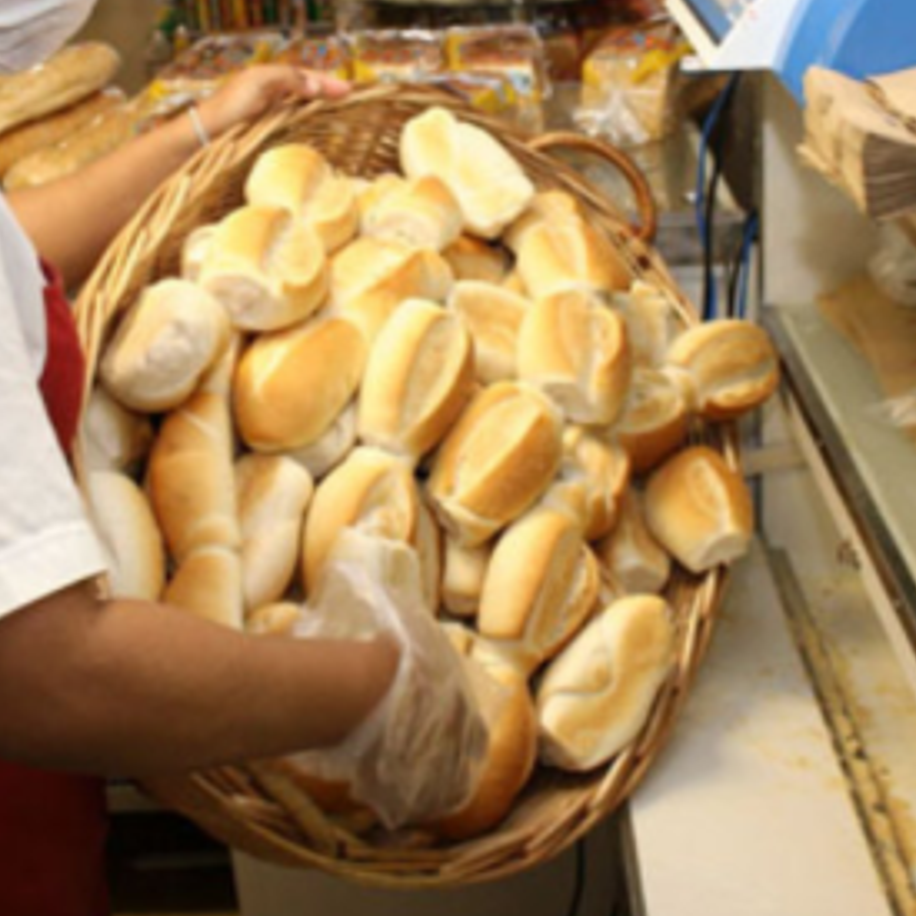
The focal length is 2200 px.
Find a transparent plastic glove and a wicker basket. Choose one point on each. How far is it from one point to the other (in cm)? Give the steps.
Transparent plastic glove: at (418, 701), depth ≈ 141.1 cm
Wicker basket: at (258, 787), depth ≈ 150.4 cm
Gap in the image plane ≈ 13.6 cm
Depth gap = 150.4 - 141.1 = 9.3 cm
Total distance = sqrt(gap in the image plane^2 + depth gap^2) = sqrt(13.6^2 + 9.3^2) = 16.5 cm
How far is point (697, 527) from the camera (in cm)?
168.1
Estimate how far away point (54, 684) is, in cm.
120.8
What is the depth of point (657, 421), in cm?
174.6
